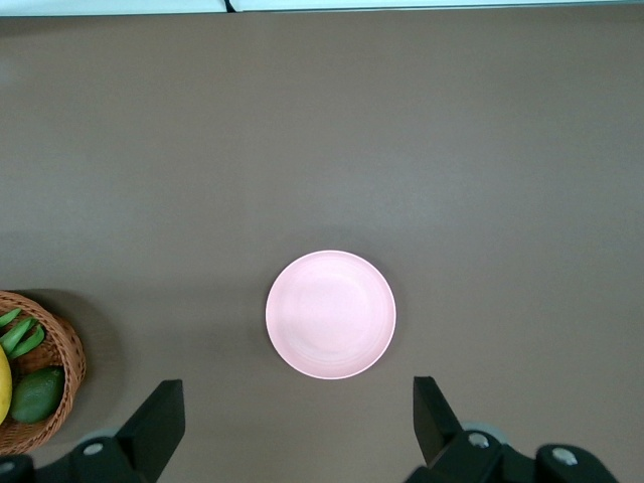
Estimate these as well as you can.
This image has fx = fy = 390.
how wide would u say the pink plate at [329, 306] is about 19.6 centimeters
